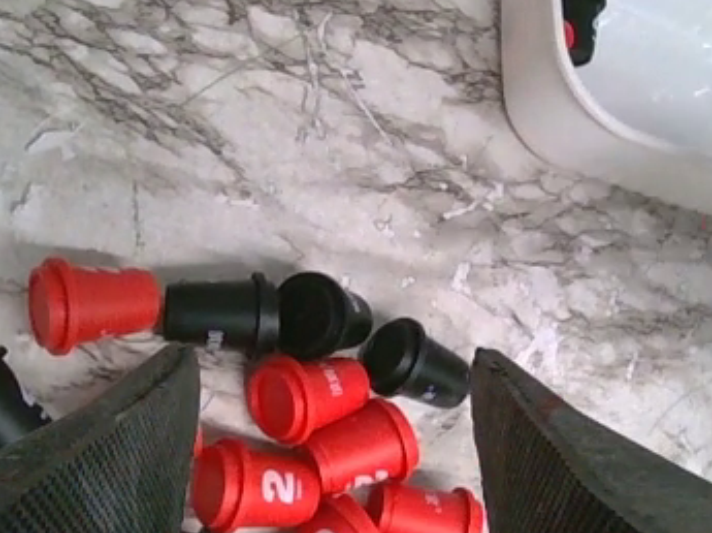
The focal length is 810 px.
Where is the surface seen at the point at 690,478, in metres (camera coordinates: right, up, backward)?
(0.037, -0.024, -0.090)

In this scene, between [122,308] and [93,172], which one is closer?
[122,308]

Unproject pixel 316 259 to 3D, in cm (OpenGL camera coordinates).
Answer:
(-1.8, 0.3, -37.5)

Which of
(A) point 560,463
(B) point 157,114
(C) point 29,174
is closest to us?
(A) point 560,463

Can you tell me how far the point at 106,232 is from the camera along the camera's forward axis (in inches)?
13.10

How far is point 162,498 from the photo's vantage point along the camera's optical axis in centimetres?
11.8

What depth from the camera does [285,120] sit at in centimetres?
39.0

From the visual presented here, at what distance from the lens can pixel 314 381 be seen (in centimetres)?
32.1

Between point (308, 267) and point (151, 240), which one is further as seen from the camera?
point (308, 267)

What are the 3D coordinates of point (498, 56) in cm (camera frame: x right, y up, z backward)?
(8.3, 12.2, -47.1)

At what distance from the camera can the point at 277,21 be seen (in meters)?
0.406

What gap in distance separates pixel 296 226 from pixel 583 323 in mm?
171

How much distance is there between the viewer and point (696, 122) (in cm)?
53.3

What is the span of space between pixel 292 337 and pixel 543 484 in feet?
0.744

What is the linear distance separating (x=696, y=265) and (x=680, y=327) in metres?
0.047

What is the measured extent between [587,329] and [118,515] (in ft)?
1.231

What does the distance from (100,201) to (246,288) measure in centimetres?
7.4

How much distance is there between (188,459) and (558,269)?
1.100 feet

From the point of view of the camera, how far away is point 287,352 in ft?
1.063

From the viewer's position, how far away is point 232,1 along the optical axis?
0.397 metres

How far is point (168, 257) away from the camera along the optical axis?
342mm

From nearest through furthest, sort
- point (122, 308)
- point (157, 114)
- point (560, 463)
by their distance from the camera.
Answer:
point (560, 463) < point (122, 308) < point (157, 114)

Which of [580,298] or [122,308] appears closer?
[122,308]
